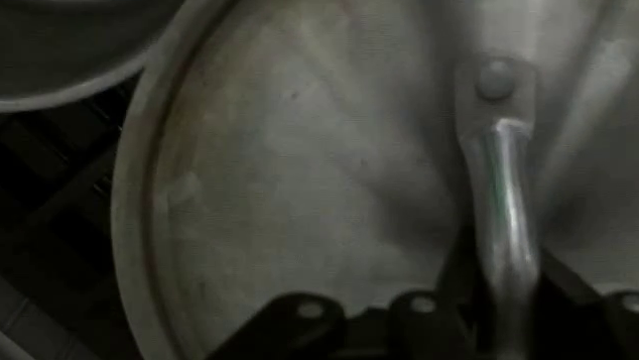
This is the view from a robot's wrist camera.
At what distance from the camera does the lid at x=311, y=163 appear in metres? No need to be exact. Use a full sentence.
In camera coordinates, the lid at x=311, y=163 has a depth of 0.18 meters.
Of point x=335, y=137 and point x=131, y=85, which has the smaller depth? Use a full sentence.
Between point x=335, y=137 and point x=131, y=85, the one closer to the camera is point x=335, y=137.
Along the viewing direction, how far away is point x=134, y=143 in metres? No need to be exact. Use a full sentence.
Looking through the camera, point x=134, y=143 is about 0.19 meters away.
Can you tell how far point x=441, y=75 is from the camera in metres? No need to be exact. Use a full sentence.
The z-distance from the camera to point x=441, y=75 is 0.17 meters.
how far between the lid at x=311, y=163 and point x=131, y=85
I need it in metres. No need to be exact. Use a full sentence.
A straight line from the lid at x=311, y=163 to point x=131, y=85 would be 0.20 meters long.
Tell me how far into the scene point x=562, y=15 sits, measured from the camera. I need it in metres. No need to be exact. Use a full sentence.
Looking through the camera, point x=562, y=15 is about 0.17 meters away.
how far is it point x=441, y=75 to point x=335, y=137
I need it in metres. No need to be exact. Use a full sentence.
Measured in 3D, the distance from point x=441, y=75 to point x=335, y=137 is 0.03 meters.
Tell me the distance from the viewpoint to point x=386, y=168. I need it in metres. No need to be exact. Use a full sentence.
From where the picture was taken, point x=386, y=168 is about 0.18 meters away.
